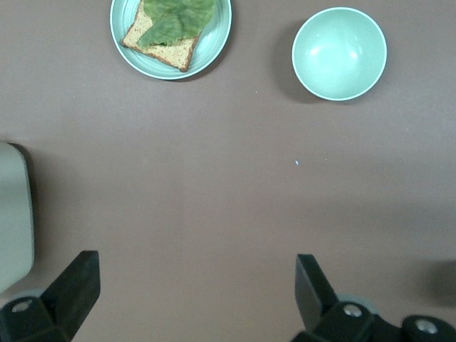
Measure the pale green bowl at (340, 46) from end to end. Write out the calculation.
True size ≈ 13.4 cm
Edges: (292, 53), (386, 53)
Size in the image = 386 − 292 = 94 px
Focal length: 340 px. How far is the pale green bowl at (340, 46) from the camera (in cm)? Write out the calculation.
Distance from the camera = focal length × true size / size in the image = 340 × 13.4 / 94 = 48.5 cm
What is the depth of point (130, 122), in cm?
57.7
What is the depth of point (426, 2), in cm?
51.8
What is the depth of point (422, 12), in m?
0.52
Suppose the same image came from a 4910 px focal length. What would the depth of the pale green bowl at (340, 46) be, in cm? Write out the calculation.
Distance from the camera = focal length × true size / size in the image = 4910 × 13.4 / 94 = 699.9 cm
